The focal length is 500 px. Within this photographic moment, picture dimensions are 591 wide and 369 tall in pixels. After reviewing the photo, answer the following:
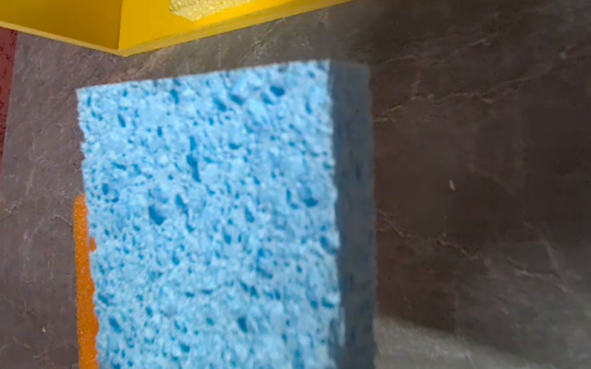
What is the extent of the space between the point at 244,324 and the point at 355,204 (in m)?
0.032

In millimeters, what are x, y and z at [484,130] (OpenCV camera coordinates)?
(66, -18, 171)

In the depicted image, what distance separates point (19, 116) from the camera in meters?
0.497

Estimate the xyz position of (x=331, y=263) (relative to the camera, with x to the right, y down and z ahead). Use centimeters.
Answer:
(0.7, 1.3, 9.1)

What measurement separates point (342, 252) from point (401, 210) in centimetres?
10.5

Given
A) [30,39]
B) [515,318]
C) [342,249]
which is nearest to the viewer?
[342,249]

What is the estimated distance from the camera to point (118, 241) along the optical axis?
0.412 ft

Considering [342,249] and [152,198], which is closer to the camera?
[342,249]

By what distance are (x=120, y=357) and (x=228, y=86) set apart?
7.2 cm

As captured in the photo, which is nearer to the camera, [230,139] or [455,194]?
[230,139]

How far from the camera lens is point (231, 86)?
0.326ft

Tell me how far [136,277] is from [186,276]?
17mm

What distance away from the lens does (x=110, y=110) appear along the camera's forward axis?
121 mm

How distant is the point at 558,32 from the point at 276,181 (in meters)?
0.115

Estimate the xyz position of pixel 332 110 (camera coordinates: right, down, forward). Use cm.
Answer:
(0.7, -1.3, 8.9)

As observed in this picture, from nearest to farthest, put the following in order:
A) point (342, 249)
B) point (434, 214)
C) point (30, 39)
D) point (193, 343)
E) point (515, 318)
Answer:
point (342, 249)
point (193, 343)
point (515, 318)
point (434, 214)
point (30, 39)

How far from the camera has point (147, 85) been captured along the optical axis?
113 mm

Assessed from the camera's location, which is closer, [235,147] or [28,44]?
[235,147]

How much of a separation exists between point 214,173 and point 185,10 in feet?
0.585

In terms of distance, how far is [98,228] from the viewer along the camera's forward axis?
0.129m

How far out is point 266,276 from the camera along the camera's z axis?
0.327 feet

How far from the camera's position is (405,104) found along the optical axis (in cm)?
19.3

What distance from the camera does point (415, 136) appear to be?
7.47 inches
